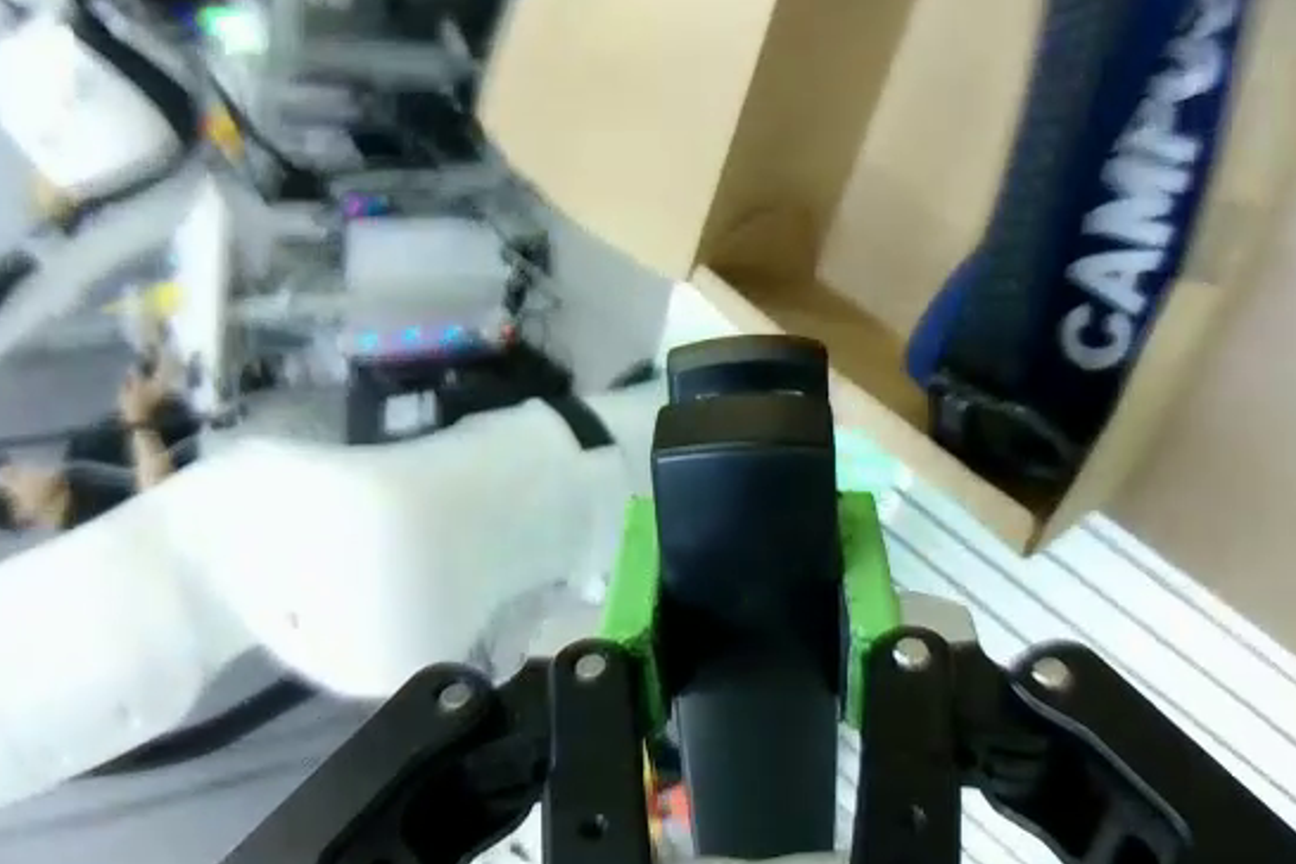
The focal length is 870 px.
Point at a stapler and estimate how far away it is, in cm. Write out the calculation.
Location: (746, 537)
Opposite edges: (658, 598), (840, 595)
Apparent span = √((840 - 658)² + (598 - 595)²) = 182 px
Physical span ≈ 2.7 cm
Depth = focal length · physical span / apparent span = 870 · 2.7 / 182 = 12.9 cm
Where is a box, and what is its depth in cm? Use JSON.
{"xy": [891, 62], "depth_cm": 36.9}
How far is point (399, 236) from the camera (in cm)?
203.9
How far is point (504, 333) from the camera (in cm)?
225.8
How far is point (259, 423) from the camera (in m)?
2.058
